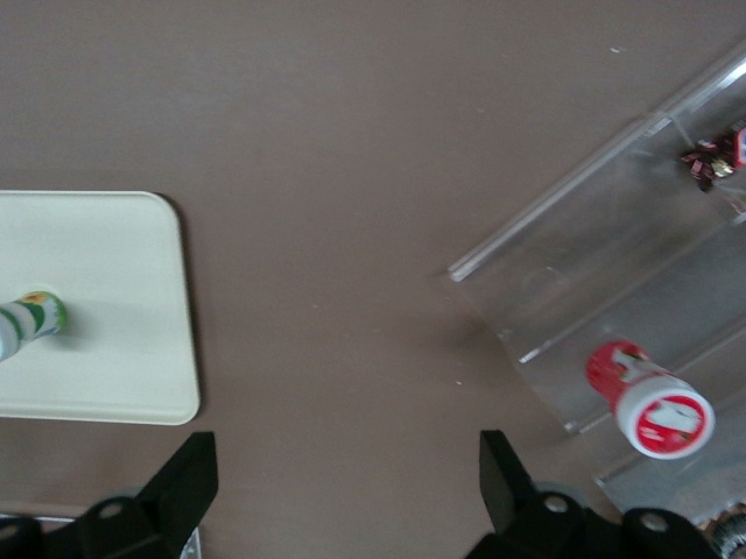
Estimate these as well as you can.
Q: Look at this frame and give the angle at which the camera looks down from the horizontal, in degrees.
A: ~74 deg
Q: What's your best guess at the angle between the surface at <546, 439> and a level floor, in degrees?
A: ~0 deg
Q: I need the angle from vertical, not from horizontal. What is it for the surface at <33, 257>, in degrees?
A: ~90 deg
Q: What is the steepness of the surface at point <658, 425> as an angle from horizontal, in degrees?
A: ~1 deg
